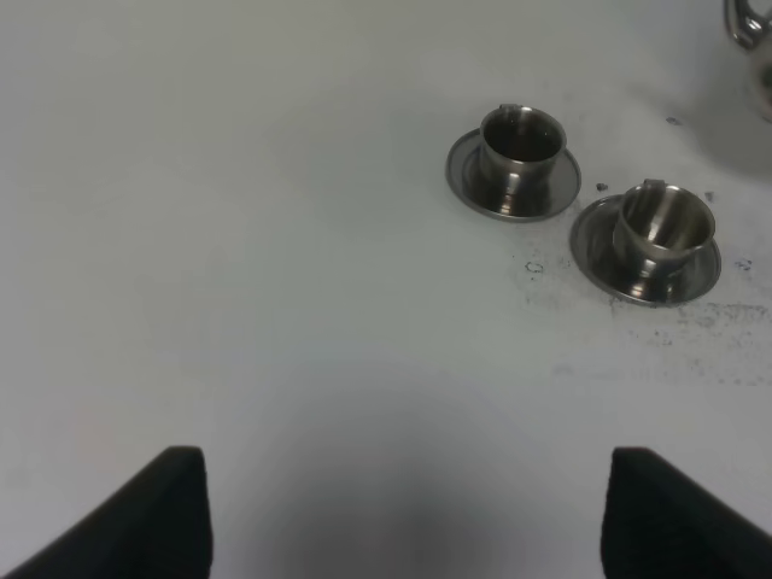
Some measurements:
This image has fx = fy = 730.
Is the cup at (666, 223) on the left or right of the gripper as seen in the photo? Answer in JSON. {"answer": "right"}
How much approach distance remains between the fingertips and the cup at (666, 223), in cm? Answer in JSON. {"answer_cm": 34.5}
